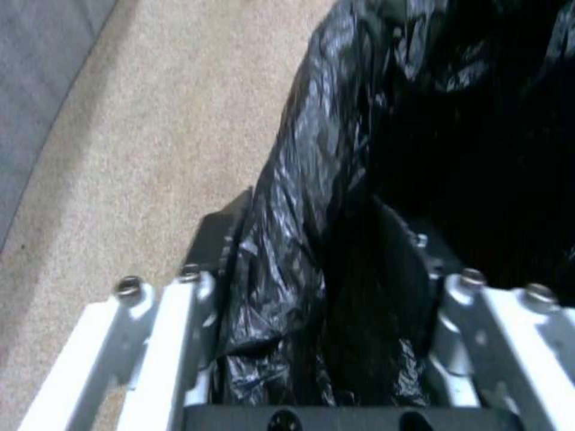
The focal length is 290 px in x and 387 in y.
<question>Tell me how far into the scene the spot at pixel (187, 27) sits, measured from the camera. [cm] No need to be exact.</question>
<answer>roughly 48cm</answer>
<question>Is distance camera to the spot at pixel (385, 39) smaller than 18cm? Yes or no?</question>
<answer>yes</answer>
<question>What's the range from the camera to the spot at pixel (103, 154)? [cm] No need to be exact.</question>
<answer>roughly 40cm</answer>
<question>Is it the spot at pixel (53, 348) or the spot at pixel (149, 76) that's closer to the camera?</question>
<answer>the spot at pixel (53, 348)</answer>
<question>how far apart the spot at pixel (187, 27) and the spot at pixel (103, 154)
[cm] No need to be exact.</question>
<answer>roughly 20cm</answer>
